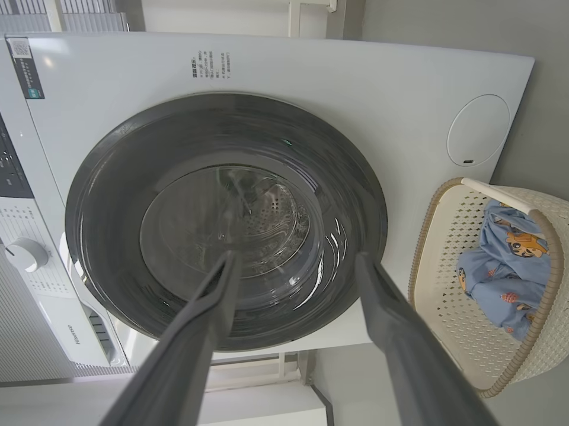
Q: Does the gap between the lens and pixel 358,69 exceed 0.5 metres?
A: No
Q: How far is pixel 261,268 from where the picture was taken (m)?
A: About 0.557 metres
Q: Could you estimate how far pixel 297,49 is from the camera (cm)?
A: About 34.6 centimetres
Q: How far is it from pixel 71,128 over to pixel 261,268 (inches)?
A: About 14.2 inches
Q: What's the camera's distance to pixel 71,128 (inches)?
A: About 14.3 inches
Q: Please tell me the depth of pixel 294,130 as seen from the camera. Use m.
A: About 0.354 metres
